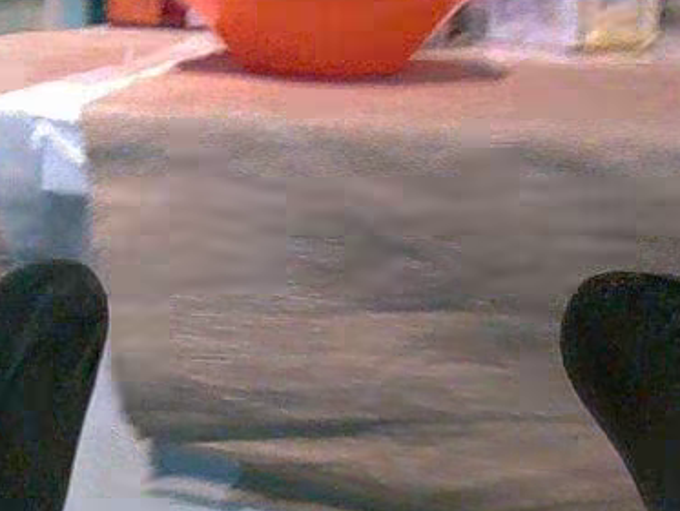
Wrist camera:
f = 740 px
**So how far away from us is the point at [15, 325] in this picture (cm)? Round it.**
Around 7 cm.

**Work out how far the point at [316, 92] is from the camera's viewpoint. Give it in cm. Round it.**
Around 32 cm.

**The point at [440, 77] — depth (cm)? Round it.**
Around 38 cm.

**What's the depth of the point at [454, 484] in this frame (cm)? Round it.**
Around 32 cm.

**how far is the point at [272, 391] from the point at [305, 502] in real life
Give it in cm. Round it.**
Around 7 cm.

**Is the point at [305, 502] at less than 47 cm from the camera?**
Yes.

